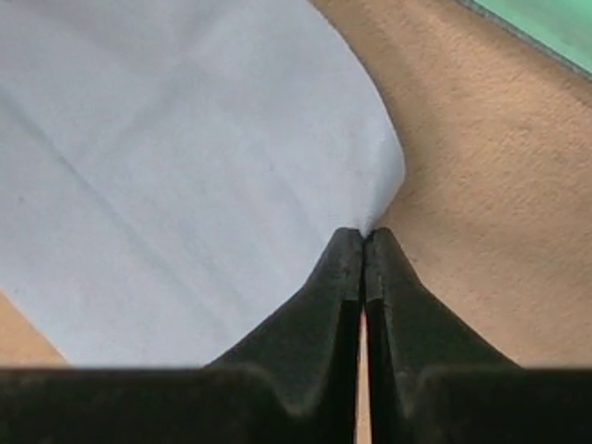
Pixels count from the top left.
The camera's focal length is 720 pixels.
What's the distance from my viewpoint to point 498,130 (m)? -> 0.149 m
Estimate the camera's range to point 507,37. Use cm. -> 14.1 cm
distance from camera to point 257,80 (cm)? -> 15.8 cm
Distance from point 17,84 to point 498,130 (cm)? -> 11.8 cm
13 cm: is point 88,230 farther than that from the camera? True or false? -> true
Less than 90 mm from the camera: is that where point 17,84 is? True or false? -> false
